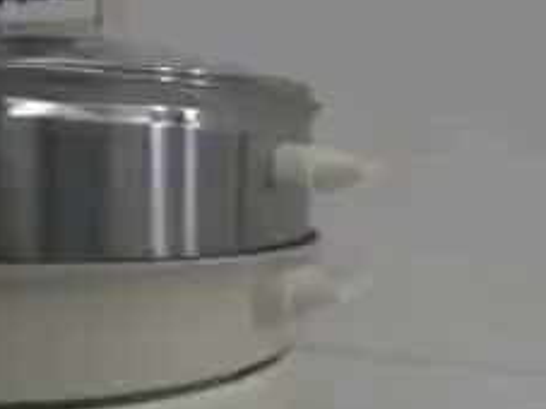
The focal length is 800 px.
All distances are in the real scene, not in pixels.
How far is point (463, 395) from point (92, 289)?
411mm

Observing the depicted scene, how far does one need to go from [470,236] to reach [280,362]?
0.369 m

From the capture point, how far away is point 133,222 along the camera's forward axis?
1.086 feet

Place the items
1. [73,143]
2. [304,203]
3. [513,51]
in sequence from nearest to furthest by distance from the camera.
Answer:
1. [73,143]
2. [304,203]
3. [513,51]

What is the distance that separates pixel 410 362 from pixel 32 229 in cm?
49.4

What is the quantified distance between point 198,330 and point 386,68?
448 mm

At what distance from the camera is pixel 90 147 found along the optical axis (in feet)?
1.063

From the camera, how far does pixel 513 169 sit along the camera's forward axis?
2.310ft

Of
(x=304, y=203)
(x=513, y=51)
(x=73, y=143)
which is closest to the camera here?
(x=73, y=143)

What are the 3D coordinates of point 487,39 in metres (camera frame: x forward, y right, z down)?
(0.706, 0.190, -0.145)

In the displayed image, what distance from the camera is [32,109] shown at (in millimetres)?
318

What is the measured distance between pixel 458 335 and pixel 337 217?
6.32 inches

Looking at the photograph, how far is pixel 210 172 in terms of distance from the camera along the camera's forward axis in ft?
1.155

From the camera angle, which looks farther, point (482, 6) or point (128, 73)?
point (482, 6)

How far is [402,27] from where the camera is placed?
73.3 cm

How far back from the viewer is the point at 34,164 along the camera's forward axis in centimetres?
31.7

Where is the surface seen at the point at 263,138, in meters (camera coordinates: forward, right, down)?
(0.375, -0.003, -0.030)

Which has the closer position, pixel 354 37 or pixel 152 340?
pixel 152 340

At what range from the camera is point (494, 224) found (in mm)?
715

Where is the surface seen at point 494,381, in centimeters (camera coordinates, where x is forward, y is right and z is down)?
(68.0, 19.7, 15.6)

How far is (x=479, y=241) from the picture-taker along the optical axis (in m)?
0.720

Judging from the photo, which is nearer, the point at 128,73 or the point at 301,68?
the point at 128,73

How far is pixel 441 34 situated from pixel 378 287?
23.8cm
